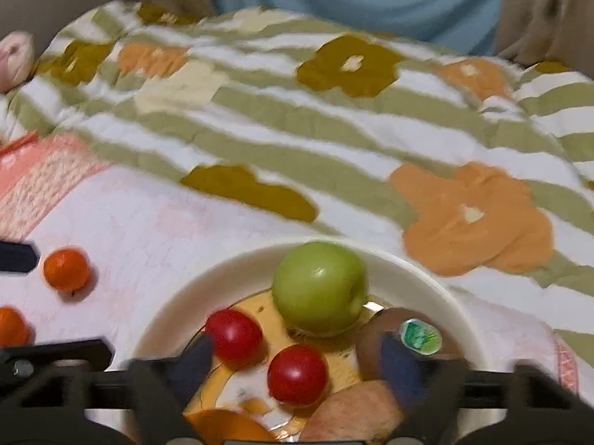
For the green apple at pixel <319, 291> to reach the large tan apple at pixel <364, 411>, which vertical direction in the image does it need to move? Down.
The green apple at pixel <319, 291> narrower than 120 mm? (Y/N) Y.
If the large tan apple at pixel <364, 411> were picked up and set down at the small orange at pixel <6, 327>, which way would it have moved across the image: left or right? Left.
Which way must the green apple at pixel <319, 291> move to reach the small orange at pixel <6, 327>, left or right? Left.
